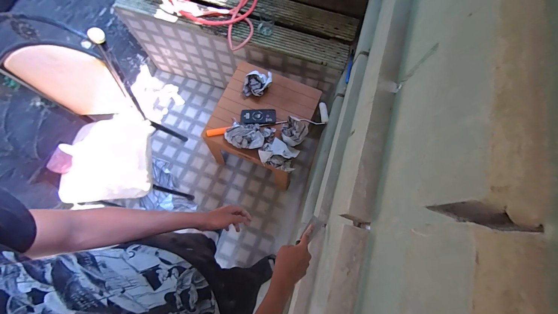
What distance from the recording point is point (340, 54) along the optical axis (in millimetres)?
1205

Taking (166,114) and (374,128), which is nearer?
(374,128)

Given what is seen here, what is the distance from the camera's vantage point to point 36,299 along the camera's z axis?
0.218 metres

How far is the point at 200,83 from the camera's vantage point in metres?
1.729

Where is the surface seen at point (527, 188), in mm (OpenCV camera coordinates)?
(165, 21, 160)

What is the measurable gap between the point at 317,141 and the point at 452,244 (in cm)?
146.8

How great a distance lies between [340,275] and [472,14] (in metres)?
0.384

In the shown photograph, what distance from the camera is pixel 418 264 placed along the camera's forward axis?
7.73 inches

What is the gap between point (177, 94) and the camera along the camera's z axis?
5.597 ft

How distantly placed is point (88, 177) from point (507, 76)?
4.184ft

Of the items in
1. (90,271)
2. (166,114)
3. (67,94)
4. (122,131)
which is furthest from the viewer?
(166,114)

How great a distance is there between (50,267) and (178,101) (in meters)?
1.608

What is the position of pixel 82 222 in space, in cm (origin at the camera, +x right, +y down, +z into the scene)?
(-34.4, 11.4, 42.1)

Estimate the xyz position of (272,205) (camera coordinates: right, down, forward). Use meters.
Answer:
(-0.042, 0.308, 1.548)

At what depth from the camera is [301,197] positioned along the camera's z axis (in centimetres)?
152.4

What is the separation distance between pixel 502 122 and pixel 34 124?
146.2 centimetres

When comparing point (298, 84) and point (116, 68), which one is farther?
point (298, 84)

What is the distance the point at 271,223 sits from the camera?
151.8 centimetres

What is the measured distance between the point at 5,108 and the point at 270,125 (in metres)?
1.029

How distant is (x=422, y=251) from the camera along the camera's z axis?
0.647ft

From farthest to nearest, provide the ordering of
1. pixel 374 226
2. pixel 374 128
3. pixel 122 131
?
pixel 122 131 > pixel 374 128 > pixel 374 226

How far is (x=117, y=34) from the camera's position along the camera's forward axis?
1.303 metres
